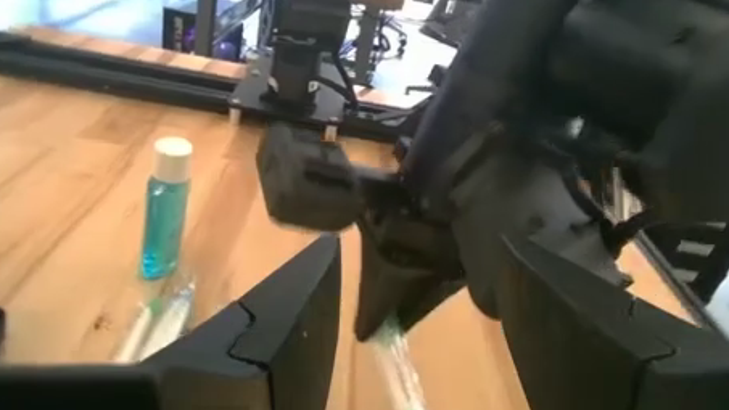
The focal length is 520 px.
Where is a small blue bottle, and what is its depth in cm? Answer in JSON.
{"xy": [169, 180], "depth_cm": 31.0}
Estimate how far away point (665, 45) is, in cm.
14.5
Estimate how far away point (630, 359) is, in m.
0.060
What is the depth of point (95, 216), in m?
0.381
